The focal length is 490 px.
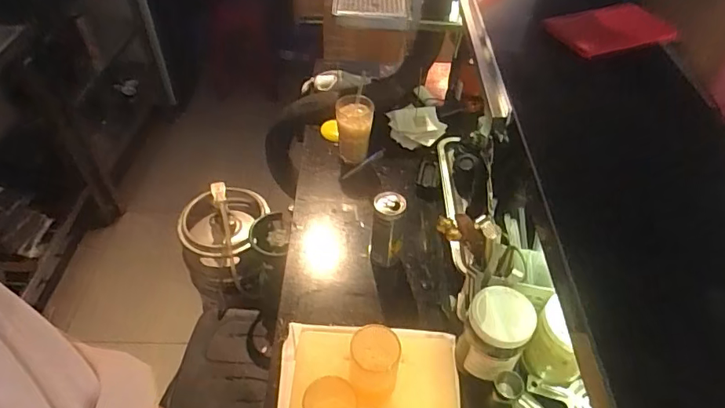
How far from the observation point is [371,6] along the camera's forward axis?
3.618ft

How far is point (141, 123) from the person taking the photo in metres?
2.076

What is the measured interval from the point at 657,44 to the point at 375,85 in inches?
25.18

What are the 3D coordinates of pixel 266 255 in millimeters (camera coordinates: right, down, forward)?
(-212, 113, 1085)

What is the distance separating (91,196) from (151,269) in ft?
1.130

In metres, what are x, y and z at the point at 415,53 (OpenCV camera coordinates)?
(0.128, -0.363, 1.188)

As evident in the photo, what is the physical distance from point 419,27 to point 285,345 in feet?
2.495

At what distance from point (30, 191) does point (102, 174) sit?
22.7 centimetres

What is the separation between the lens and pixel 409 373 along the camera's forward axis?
763mm

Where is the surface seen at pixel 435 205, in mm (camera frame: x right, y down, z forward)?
(147, 2, 998)

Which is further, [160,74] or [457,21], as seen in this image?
[160,74]

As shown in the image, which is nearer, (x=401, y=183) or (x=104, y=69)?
(x=401, y=183)

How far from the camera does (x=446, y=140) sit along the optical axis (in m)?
1.075

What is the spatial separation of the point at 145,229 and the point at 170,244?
0.113 meters

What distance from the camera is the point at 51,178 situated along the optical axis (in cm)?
171.0

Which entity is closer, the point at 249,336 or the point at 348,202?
the point at 348,202

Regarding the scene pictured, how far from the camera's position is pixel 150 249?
1.903 metres

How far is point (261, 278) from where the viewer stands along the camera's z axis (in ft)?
4.059

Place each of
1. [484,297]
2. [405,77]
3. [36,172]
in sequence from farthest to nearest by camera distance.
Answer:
1. [36,172]
2. [405,77]
3. [484,297]

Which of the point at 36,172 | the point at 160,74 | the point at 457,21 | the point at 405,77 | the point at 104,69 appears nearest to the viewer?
the point at 457,21

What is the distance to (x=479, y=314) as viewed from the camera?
0.665 meters

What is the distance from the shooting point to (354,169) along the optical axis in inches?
41.71

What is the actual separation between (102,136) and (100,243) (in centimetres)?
40.7
